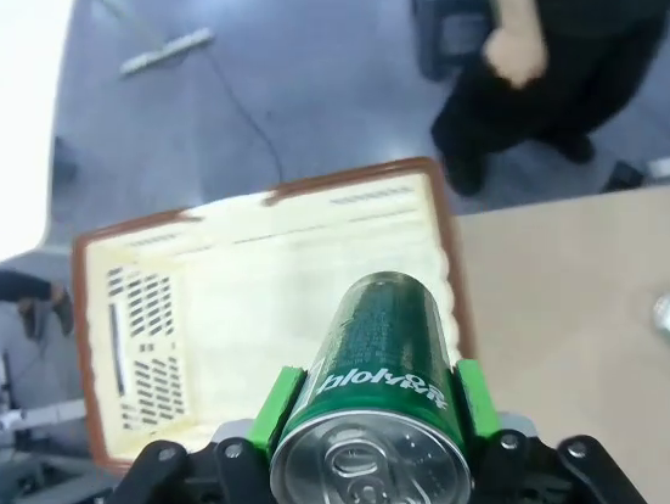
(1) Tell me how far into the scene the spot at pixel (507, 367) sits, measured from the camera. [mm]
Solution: It's about 491 millimeters away.
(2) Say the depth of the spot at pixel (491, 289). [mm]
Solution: Close to 508 millimeters.
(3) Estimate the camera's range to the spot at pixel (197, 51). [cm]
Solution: Close to 172.5 centimeters.
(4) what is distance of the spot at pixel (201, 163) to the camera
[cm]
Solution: Maybe 163.8 centimeters.
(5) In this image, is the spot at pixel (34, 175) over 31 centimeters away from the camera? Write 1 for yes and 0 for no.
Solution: 1
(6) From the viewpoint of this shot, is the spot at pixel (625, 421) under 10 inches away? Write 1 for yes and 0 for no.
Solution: 0
